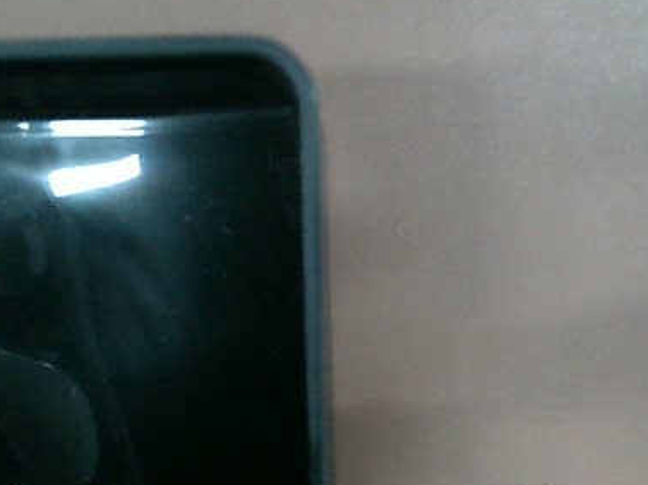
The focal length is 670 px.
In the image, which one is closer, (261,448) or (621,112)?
(621,112)

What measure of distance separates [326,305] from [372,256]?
0.082 ft

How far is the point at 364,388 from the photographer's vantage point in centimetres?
25.2

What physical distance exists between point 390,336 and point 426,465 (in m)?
0.05

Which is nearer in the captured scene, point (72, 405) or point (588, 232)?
point (588, 232)

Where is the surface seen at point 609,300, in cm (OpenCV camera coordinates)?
(10.5, 2.2, 23.8)

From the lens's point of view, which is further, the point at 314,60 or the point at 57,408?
the point at 57,408

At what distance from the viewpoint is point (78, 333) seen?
0.822 feet

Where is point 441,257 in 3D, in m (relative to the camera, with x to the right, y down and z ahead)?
(0.043, 0.006, 0.242)

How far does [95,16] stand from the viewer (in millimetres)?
242

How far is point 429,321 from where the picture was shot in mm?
246

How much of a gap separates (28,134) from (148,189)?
4.6 centimetres

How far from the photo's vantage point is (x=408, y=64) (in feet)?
0.77

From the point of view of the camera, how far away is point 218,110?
235 millimetres

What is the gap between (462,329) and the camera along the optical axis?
0.804 feet

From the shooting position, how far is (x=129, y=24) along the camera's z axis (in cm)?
24.1

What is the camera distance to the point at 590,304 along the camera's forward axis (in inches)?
9.39

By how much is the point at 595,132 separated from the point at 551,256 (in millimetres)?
46

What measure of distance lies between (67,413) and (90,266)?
0.06 meters

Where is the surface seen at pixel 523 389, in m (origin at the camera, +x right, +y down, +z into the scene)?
(0.076, 0.056, 0.246)

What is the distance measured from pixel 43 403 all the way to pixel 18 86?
117 mm
